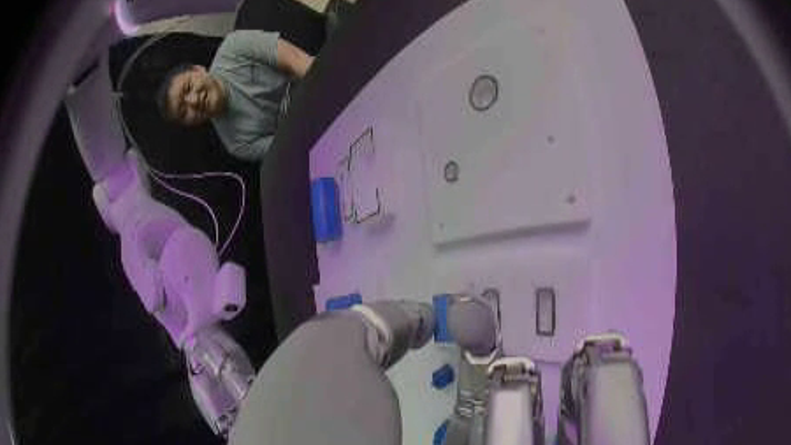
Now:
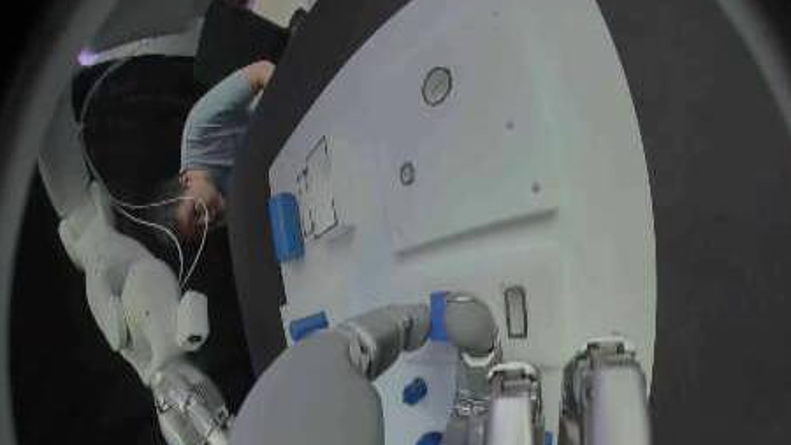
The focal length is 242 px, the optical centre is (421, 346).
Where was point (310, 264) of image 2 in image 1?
[348, 247]
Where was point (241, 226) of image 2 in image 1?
[277, 204]
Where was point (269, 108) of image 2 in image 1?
[312, 93]
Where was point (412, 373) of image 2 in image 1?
[437, 361]
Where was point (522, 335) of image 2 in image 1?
[550, 333]
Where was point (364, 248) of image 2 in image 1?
[404, 237]
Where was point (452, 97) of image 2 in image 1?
[497, 105]
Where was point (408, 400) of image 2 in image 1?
[437, 383]
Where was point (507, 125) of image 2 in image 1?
[548, 139]
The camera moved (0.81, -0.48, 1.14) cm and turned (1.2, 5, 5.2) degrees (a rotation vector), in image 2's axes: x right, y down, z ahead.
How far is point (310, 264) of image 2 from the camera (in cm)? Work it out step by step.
In image 1: (348, 247)
Lens distortion: too large to triangulate
Depth ≈ 25.1 cm
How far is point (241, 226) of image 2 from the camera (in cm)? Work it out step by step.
In image 1: (277, 204)
Lens distortion: too large to triangulate
Depth ≈ 40.6 cm
